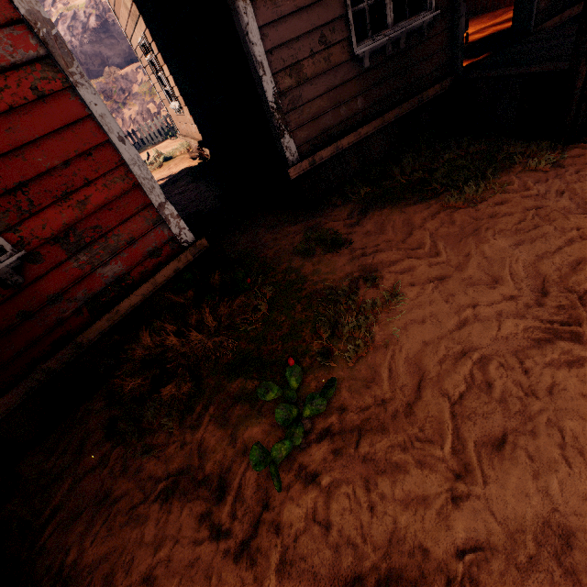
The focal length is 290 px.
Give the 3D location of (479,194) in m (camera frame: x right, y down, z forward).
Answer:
(2.18, -1.16, 3.45)

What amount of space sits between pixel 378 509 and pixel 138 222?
322 cm

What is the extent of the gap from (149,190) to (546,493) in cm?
388

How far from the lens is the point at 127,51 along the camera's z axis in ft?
71.5

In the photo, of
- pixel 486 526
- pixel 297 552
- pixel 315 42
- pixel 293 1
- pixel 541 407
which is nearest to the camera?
pixel 486 526

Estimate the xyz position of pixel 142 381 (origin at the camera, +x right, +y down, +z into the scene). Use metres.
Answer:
(-1.40, 0.81, 2.71)

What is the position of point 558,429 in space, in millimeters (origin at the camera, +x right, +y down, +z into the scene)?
(1623, 835, 1800)

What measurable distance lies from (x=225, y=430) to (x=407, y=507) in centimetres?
140

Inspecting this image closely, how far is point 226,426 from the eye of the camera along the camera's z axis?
240 cm

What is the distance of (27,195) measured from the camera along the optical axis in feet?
7.89

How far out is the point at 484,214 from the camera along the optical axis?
323 cm

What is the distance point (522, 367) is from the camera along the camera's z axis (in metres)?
2.07

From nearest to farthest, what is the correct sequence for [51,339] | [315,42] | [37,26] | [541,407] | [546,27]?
[541,407]
[37,26]
[51,339]
[315,42]
[546,27]

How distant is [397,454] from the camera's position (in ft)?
6.24

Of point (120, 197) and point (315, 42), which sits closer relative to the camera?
point (120, 197)

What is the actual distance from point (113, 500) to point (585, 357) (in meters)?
3.61

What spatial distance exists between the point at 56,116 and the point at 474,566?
415 centimetres

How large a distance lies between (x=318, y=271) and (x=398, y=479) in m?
2.18

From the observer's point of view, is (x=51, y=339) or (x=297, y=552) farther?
(x=51, y=339)

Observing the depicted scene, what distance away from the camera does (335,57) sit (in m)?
3.71

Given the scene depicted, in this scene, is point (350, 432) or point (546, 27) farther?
point (546, 27)

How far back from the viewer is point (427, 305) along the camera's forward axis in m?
2.61

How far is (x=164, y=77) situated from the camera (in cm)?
762
